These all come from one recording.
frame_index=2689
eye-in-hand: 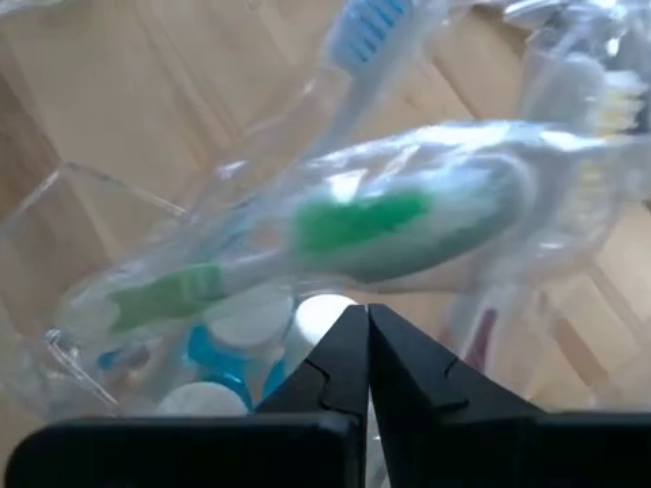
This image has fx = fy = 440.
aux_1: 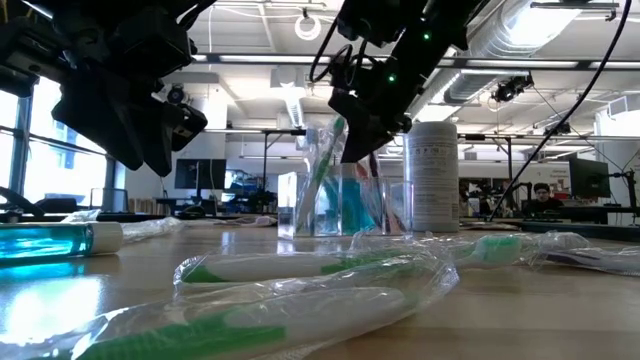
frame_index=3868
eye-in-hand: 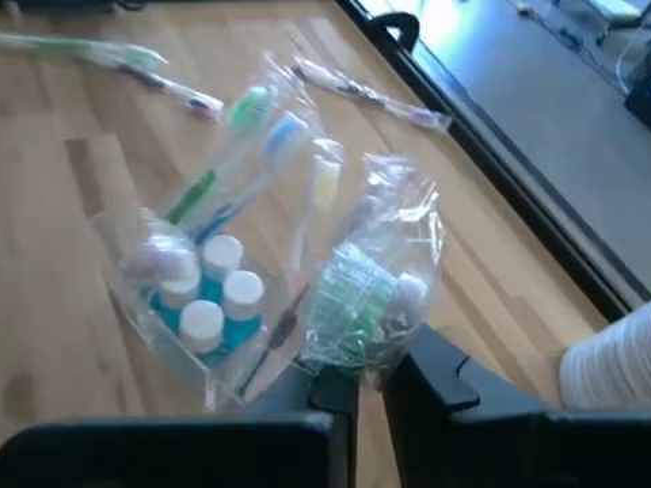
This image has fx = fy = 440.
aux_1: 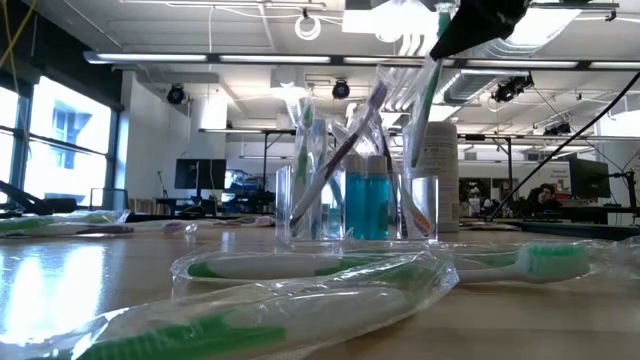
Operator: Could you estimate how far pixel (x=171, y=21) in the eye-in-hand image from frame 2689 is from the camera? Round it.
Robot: About 10 inches.
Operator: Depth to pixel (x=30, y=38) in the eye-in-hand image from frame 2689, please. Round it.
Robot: About 9 inches.
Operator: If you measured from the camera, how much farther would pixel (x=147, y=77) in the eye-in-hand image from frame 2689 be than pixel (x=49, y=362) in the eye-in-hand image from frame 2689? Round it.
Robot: About 2 inches.
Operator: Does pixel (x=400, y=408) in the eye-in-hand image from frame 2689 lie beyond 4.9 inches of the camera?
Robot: No.
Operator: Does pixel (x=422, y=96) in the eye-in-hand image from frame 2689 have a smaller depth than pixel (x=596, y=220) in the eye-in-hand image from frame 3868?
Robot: Yes.
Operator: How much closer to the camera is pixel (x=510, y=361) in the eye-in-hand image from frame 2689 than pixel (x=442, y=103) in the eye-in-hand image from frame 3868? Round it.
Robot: 13 inches.
